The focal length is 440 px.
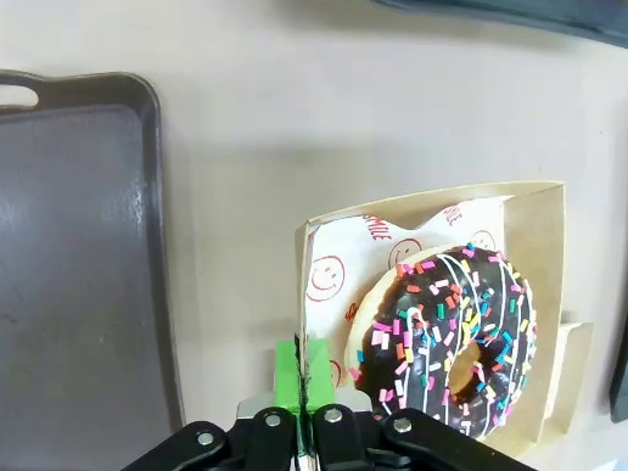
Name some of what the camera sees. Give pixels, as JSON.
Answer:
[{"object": "paper-lined brown cardboard box", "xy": [550, 275]}]

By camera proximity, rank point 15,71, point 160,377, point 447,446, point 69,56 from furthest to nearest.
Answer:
point 160,377 → point 69,56 → point 15,71 → point 447,446

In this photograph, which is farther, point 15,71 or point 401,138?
point 401,138

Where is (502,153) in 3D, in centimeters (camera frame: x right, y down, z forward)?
(16.6, -7.1, 36.0)

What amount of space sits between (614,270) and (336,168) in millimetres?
337

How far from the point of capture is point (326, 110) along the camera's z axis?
0.328 meters

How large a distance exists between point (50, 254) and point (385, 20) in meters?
0.327

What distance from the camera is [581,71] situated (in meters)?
0.363

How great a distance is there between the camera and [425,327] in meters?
0.154

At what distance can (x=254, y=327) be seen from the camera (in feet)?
1.138

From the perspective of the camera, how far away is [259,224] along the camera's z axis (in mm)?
333

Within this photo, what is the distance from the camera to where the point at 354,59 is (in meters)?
0.324

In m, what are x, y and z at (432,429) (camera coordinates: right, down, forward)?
(0.028, 0.045, 0.094)

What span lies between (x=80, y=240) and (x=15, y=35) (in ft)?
0.591

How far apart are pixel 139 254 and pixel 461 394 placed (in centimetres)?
24.9

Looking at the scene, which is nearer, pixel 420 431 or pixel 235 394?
pixel 420 431

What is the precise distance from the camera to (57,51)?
28.2 centimetres

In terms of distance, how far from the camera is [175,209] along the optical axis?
1.052 feet
